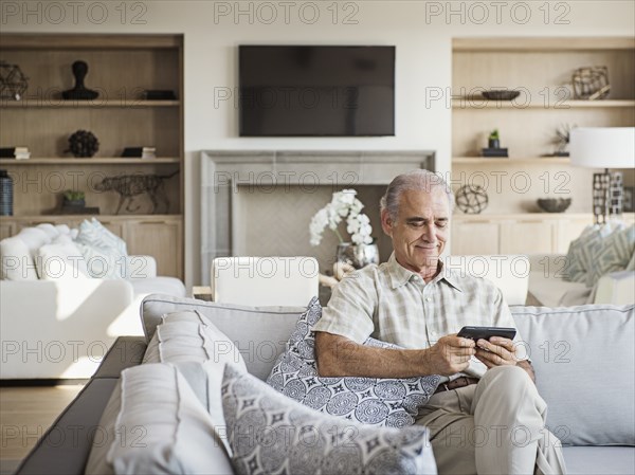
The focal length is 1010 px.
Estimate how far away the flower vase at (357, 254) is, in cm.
528.1
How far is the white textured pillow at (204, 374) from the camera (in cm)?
230.7
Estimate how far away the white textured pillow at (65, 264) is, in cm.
524.6
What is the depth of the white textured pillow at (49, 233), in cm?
619.9
